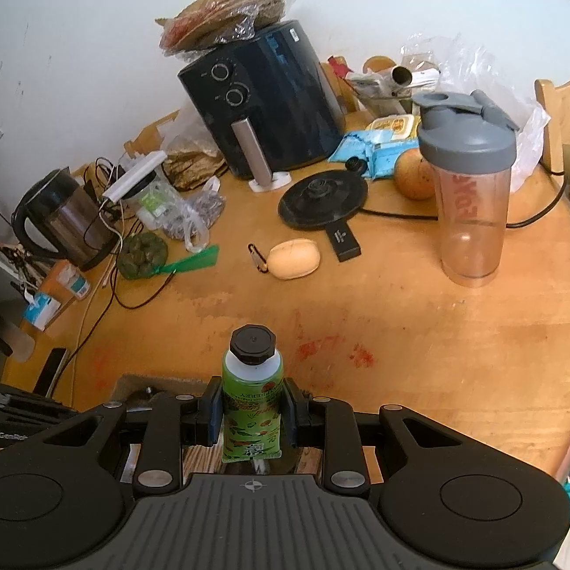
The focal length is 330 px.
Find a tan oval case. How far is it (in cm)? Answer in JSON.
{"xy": [294, 258], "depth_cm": 40.7}
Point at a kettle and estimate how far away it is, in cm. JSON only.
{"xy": [58, 219], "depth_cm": 65.4}
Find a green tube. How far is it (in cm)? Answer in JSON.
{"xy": [251, 407], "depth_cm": 11.3}
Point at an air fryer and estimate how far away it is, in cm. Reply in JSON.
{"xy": [259, 105], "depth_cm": 51.9}
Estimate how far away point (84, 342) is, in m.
0.552
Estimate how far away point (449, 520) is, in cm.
4.1
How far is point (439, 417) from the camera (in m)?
0.250
